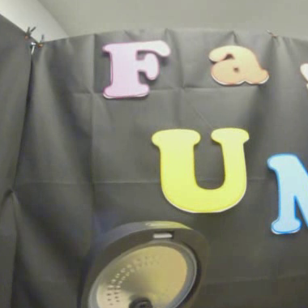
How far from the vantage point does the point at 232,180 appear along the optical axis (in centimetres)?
85.5

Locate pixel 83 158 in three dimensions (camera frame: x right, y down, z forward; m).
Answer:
(-0.255, 0.016, 0.912)

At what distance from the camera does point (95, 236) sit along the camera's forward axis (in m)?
0.816

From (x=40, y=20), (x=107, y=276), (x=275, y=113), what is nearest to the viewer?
(x=107, y=276)

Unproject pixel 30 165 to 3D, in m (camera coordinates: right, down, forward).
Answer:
(-0.464, 0.043, 0.897)

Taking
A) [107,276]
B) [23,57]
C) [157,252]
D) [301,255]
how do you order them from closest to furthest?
[107,276] < [157,252] < [301,255] < [23,57]

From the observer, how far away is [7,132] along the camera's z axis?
0.879 metres

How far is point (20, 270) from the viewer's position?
769 millimetres

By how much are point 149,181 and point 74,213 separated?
0.292m

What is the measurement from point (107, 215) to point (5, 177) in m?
0.411

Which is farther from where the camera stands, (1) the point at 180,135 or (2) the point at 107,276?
(1) the point at 180,135

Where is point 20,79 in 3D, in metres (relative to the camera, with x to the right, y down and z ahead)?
(-0.569, -0.400, 1.009)

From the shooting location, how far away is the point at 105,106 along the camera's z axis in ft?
3.240

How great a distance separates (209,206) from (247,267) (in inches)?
11.05

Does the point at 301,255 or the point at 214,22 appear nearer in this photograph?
the point at 301,255

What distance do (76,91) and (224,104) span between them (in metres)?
0.597

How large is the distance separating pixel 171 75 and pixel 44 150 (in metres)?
0.619

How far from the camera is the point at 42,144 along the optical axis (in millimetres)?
925

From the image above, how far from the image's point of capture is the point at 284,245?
2.612 ft

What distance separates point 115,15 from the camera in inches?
96.81

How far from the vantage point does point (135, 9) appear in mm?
2356

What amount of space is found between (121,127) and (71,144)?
0.205 metres

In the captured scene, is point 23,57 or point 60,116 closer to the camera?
point 60,116
